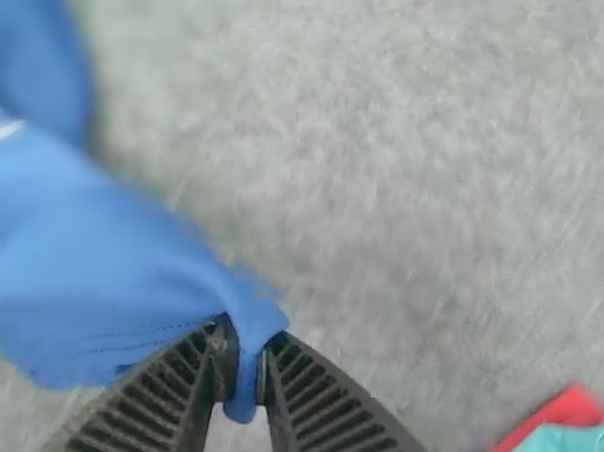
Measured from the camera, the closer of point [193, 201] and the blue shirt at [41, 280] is the blue shirt at [41, 280].
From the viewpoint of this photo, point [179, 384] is 105mm away.
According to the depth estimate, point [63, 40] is 247mm from the camera.
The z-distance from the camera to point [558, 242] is 366mm.
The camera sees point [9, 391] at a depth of 250mm.
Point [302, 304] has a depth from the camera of 303mm.
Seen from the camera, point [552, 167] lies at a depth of 372mm.
